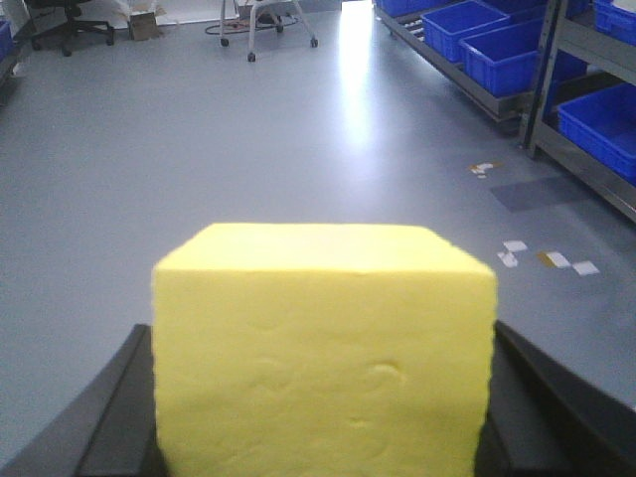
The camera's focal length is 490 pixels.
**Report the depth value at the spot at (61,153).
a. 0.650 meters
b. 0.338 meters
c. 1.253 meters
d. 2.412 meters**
d.

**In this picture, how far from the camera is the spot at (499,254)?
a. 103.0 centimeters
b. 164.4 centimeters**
b.

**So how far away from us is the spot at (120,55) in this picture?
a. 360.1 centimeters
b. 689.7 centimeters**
a.

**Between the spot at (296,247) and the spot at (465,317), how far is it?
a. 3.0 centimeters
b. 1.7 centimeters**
a.

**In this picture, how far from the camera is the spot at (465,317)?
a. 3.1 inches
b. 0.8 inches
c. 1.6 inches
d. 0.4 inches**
a.

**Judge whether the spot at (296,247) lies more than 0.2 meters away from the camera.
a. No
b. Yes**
a.

